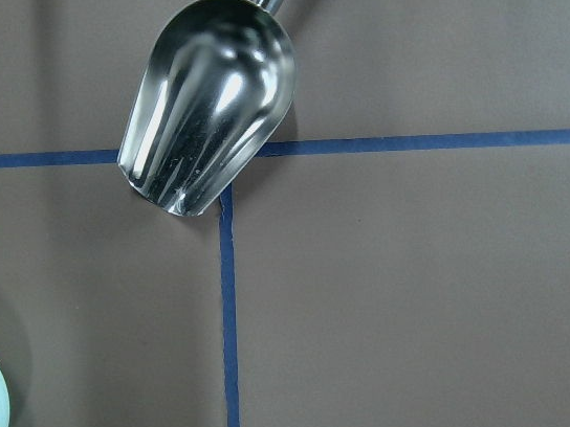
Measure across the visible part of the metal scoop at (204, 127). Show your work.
True span ~ 15.0 cm
Opposite edges: (174, 214), (248, 1)
Apparent span = sqrt((248 - 174)**2 + (214 - 1)**2) = 225 px
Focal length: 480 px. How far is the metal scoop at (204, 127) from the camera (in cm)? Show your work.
Depth = focal length * true span / apparent span = 480 * 15.0 / 225 = 32.0 cm
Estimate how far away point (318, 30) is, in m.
0.35
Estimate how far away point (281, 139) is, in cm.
35.0
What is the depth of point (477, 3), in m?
0.34
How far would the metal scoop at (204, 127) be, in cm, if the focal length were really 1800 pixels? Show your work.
Depth = focal length * true span / apparent span = 1800 * 15.0 / 225 = 120.0 cm
